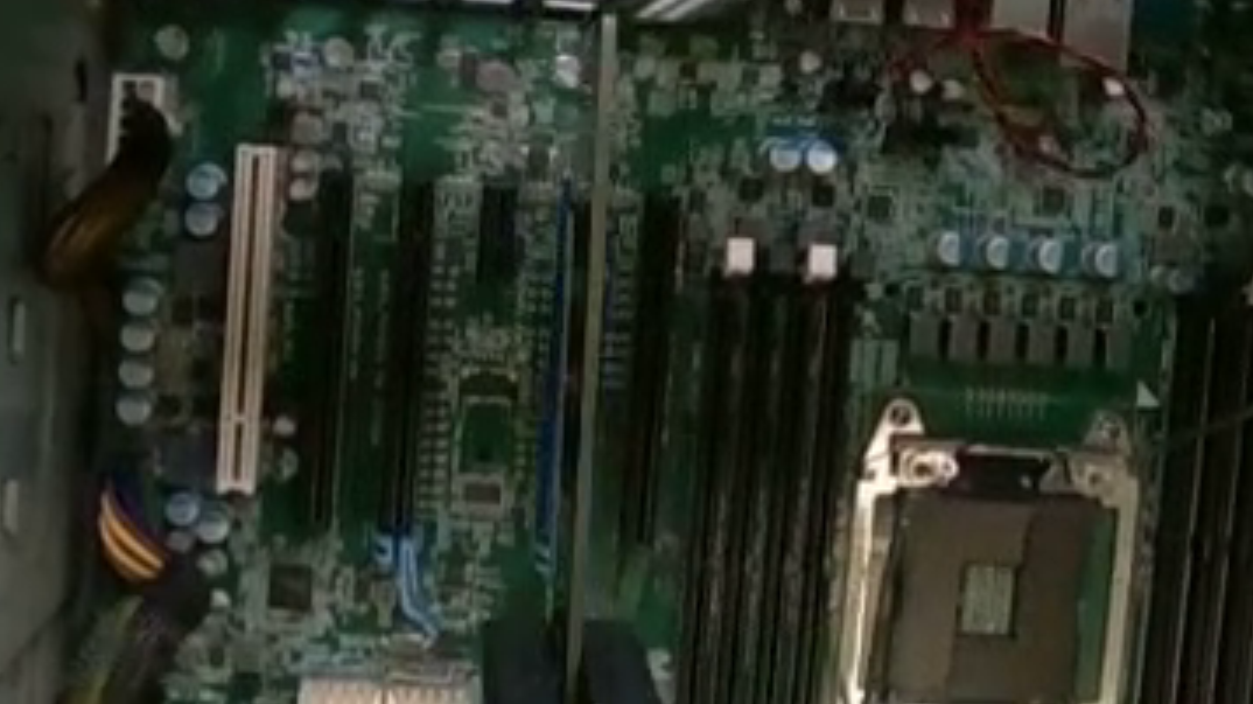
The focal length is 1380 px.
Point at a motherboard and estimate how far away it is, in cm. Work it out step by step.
Pixel: (908, 250)
Edge pixels: (114, 362), (1174, 377)
Size in the image = sqrt((1174 - 114)**2 + (377 - 362)**2) = 1060 px
Physical size ~ 27.6 cm
Distance = focal length * physical size / size in the image = 1380 * 27.6 / 1060 = 35.9 cm
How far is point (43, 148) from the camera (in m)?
0.309
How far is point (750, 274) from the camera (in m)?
0.353
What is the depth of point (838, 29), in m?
0.353
